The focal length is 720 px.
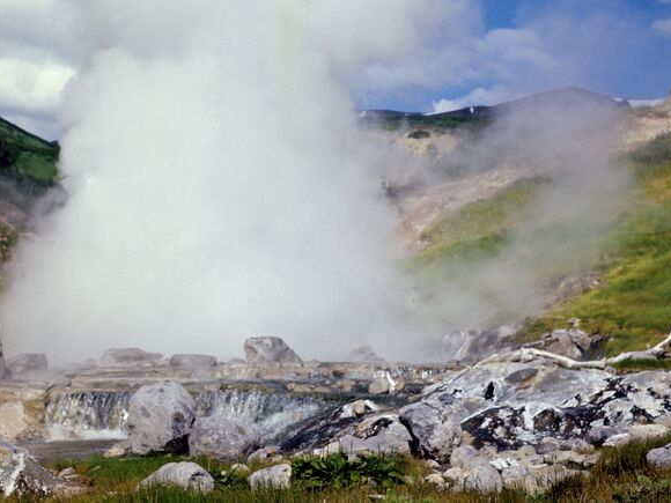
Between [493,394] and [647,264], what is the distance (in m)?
23.8

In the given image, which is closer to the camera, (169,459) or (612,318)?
(169,459)

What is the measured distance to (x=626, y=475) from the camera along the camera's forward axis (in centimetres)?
984

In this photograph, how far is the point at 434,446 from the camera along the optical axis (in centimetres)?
1732

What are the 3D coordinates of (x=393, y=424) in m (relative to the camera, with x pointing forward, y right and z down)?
(18.62, 1.50, 4.48)

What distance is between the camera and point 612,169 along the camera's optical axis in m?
60.2

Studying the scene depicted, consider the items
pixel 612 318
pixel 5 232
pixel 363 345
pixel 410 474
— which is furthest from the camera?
pixel 5 232

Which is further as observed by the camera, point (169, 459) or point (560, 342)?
point (560, 342)

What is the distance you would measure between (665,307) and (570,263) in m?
12.3

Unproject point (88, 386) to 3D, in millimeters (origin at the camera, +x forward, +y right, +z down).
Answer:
(30689, -10775, 5910)

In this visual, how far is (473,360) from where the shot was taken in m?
37.1

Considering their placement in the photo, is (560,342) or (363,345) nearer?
(560,342)

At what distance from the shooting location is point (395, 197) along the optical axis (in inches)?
3041

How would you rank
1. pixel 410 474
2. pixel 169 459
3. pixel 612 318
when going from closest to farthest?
1. pixel 410 474
2. pixel 169 459
3. pixel 612 318

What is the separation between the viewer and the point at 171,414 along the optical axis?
2286cm

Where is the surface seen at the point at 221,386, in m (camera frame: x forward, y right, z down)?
(30.07, -4.82, 5.73)

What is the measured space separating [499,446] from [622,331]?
18117mm

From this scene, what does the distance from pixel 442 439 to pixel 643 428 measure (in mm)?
4462

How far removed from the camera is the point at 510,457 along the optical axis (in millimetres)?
15994

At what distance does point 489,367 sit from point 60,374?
903 inches

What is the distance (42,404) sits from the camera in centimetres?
2921

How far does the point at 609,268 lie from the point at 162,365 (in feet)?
86.8

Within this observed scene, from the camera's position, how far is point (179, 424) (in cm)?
2273
